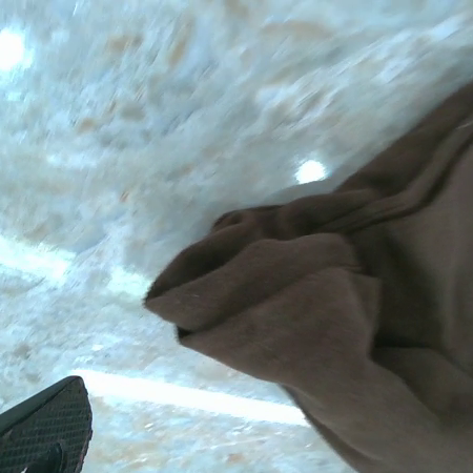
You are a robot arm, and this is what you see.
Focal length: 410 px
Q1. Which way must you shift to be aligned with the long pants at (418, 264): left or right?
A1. Right

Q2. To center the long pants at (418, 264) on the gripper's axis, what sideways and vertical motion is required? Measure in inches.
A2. Right 2.6 in and down 0.9 in

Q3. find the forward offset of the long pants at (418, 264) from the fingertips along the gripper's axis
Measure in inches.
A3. 4.3 in

